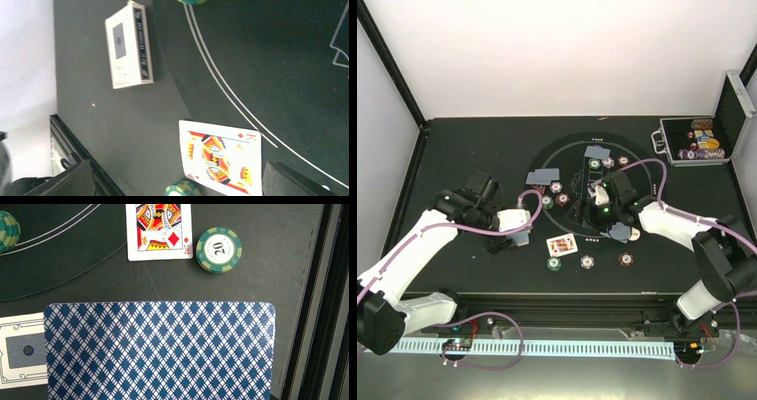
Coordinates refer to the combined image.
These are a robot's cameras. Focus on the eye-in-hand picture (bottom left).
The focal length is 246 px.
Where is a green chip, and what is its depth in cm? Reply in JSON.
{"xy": [218, 250], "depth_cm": 21.7}
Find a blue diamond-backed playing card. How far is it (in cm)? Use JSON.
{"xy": [158, 381], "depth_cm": 6.7}
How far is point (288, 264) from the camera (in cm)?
23.3
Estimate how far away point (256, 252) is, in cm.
23.3
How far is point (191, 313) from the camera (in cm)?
6.6
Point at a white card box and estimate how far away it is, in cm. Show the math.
Position in the image: (17, 352)
Opposite edges: (15, 316), (23, 386)
Size in the image = √((23 − 15)² + (386 − 316)²) = 70 px
True size ≈ 6.4 cm
Depth = focal length × true size ÷ size in the image = 246 × 6.4 ÷ 70 = 22.5 cm
